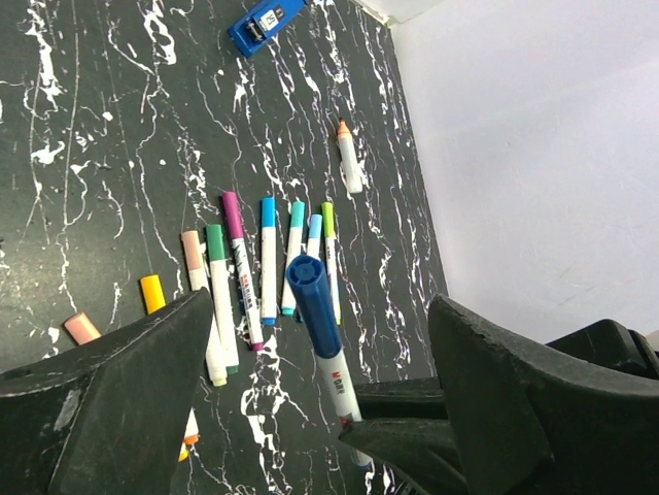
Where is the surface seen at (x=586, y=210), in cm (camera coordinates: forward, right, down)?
(66.3, 43.8, -6.5)

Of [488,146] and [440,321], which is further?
[488,146]

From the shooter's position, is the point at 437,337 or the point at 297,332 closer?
the point at 437,337

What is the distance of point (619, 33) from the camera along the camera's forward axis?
617 millimetres

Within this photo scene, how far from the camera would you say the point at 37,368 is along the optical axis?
0.078m

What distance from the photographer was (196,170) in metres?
0.340

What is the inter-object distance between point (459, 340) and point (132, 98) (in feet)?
0.976

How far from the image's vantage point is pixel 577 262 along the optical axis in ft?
2.223

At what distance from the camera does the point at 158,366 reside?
104mm

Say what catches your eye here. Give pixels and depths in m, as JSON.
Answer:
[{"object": "blue cap", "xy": [307, 276], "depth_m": 0.125}, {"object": "blue clip", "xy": [266, 23], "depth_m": 0.396}, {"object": "worktop", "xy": [104, 155], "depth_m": 0.278}]

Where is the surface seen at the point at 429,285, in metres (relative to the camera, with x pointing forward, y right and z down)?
(0.707, 0.188, 0.061)

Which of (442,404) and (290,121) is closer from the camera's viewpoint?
(442,404)

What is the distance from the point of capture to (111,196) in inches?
10.89

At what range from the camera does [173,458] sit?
0.115 metres

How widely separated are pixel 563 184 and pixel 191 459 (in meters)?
0.687

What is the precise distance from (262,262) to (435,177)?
1.696 feet

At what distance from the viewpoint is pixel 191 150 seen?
1.112 ft

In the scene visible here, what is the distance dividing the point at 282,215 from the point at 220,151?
0.092 metres
